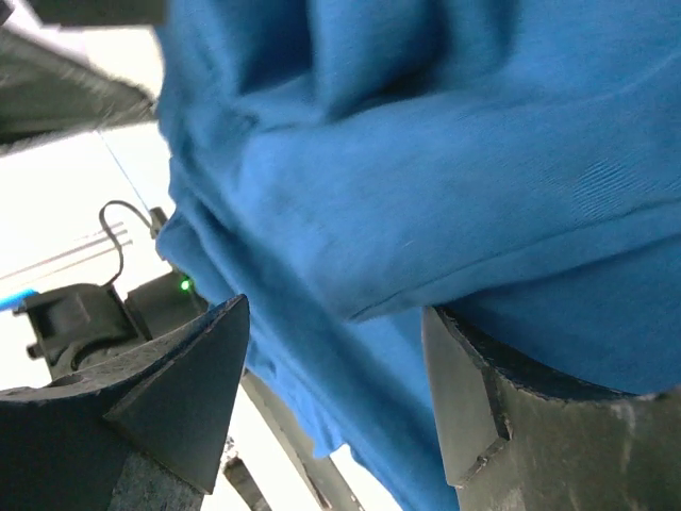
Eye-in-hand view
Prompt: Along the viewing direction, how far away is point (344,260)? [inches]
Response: It's about 5.4 in away.

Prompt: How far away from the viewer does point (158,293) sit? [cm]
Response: It's 40.8 cm away.

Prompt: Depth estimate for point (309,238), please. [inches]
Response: About 5.7 in from the camera.

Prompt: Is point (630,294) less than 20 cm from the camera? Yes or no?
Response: yes

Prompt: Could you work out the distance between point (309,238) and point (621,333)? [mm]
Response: I get 95 mm.

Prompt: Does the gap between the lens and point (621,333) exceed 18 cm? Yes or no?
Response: no

